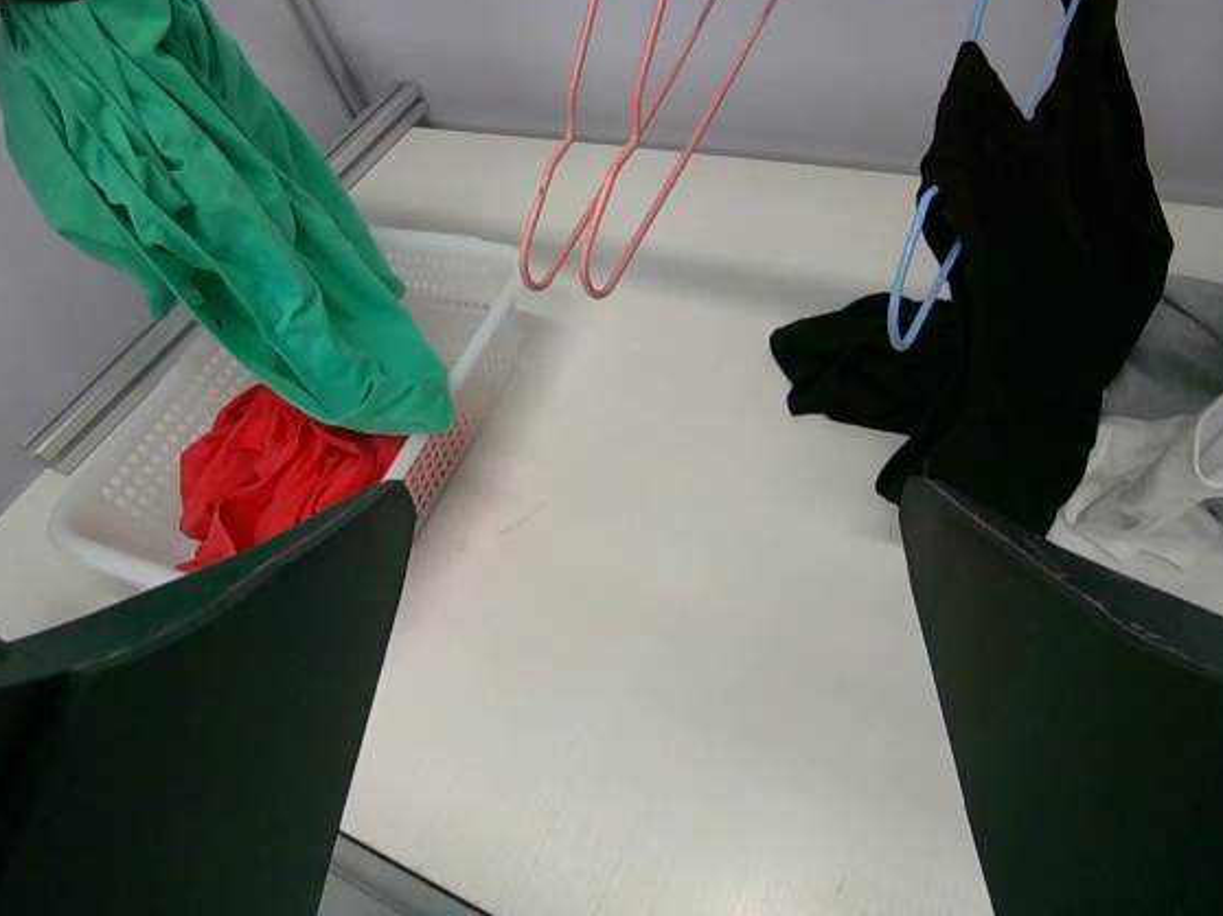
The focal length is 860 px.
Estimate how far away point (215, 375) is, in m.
0.722
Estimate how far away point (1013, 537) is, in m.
0.112
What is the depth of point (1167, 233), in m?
0.572
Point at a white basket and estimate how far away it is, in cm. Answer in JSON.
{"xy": [115, 520], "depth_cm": 65.2}
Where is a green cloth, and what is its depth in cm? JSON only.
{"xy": [158, 154], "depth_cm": 51.9}
